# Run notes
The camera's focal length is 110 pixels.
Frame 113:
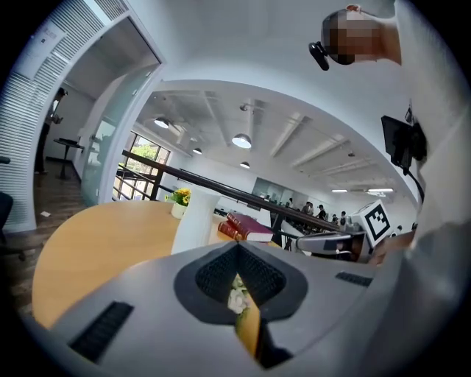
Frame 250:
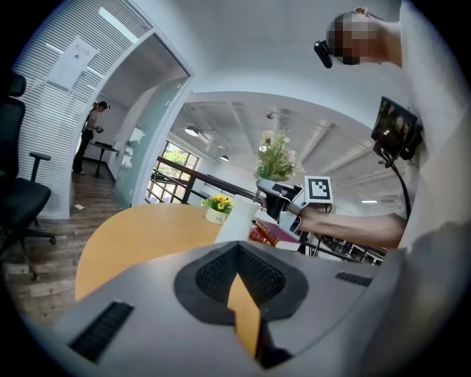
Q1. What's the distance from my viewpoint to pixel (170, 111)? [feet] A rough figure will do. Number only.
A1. 4

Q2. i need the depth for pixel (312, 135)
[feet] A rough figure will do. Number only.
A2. 10

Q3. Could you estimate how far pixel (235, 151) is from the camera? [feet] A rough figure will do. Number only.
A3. 20

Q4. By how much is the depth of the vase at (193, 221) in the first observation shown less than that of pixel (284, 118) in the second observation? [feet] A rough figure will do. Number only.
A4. 9

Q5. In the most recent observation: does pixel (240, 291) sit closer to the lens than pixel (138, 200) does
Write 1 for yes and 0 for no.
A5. 1

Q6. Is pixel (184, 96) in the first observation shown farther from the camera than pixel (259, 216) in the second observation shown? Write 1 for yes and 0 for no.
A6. 0

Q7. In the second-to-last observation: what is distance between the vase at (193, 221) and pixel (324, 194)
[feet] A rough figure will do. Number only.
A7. 25

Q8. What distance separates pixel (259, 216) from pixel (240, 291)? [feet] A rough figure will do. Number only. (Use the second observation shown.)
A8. 20

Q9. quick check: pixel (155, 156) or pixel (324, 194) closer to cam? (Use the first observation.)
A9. pixel (155, 156)

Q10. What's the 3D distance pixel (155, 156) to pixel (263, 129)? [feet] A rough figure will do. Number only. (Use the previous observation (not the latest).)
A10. 17

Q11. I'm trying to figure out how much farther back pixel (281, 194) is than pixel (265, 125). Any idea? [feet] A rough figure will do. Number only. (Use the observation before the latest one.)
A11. 7

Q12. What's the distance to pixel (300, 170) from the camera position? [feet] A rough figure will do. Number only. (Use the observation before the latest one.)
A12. 18

